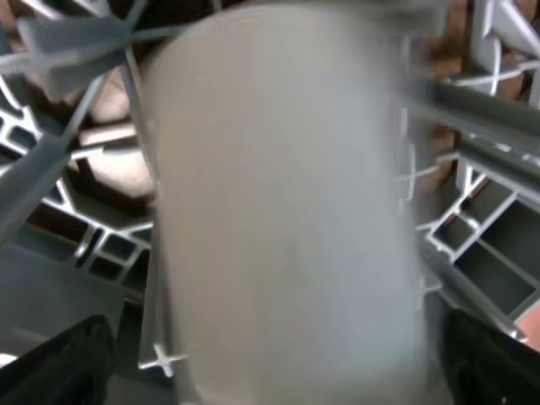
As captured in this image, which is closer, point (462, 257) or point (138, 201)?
point (138, 201)

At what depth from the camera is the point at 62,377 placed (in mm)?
74

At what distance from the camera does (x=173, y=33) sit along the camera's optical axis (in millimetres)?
130

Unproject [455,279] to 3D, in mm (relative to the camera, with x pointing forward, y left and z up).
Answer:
(154, -78, -33)

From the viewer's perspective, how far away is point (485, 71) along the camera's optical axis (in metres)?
0.160

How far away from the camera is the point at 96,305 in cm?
15.3

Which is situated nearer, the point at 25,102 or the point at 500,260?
the point at 25,102

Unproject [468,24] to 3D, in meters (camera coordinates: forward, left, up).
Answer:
(0.158, -0.087, 0.078)

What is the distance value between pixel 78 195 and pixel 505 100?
16.6 centimetres

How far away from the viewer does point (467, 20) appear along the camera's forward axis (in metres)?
0.158

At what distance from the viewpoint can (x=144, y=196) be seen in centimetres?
17.1

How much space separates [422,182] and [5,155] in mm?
196

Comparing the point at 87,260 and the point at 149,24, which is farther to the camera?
the point at 87,260

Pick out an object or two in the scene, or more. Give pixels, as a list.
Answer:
- cup (279,192)

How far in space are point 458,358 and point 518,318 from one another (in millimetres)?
116

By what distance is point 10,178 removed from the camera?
4.27 inches

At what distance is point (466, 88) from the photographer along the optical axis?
123mm

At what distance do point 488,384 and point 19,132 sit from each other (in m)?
0.165
